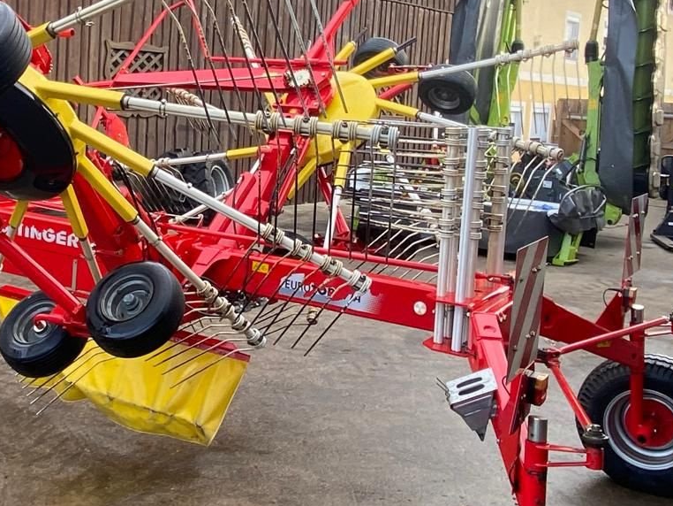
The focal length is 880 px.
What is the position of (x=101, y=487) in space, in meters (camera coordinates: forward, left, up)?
(3.36, 0.90, -0.90)

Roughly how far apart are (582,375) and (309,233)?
1.86m

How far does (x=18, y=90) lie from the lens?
228 centimetres

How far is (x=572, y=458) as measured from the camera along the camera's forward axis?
13.5 feet

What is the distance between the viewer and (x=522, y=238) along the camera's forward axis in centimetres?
822

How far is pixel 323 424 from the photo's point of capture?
4.21m

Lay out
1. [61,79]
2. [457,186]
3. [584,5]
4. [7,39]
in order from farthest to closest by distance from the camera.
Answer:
[584,5]
[61,79]
[457,186]
[7,39]

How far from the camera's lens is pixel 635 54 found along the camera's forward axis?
3.00 m

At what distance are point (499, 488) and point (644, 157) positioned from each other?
57.7 inches

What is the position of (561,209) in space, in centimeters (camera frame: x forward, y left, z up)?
(802, -194, 40)

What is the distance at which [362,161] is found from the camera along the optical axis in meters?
3.46

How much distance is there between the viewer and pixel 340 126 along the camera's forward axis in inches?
95.6

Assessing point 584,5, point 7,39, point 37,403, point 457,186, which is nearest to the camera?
point 7,39

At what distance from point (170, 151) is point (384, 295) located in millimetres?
5362

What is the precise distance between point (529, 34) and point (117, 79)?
13.0 metres

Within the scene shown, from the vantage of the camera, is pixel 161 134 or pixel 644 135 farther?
pixel 161 134

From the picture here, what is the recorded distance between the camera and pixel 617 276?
8.32 m

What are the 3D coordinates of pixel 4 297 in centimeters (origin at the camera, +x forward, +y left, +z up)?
(341, 133, -18)

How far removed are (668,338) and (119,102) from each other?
16.0ft

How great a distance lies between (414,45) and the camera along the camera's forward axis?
13.6 metres

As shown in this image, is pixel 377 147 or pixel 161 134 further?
pixel 161 134

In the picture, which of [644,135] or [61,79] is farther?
[61,79]

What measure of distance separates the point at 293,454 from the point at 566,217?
15.9 feet
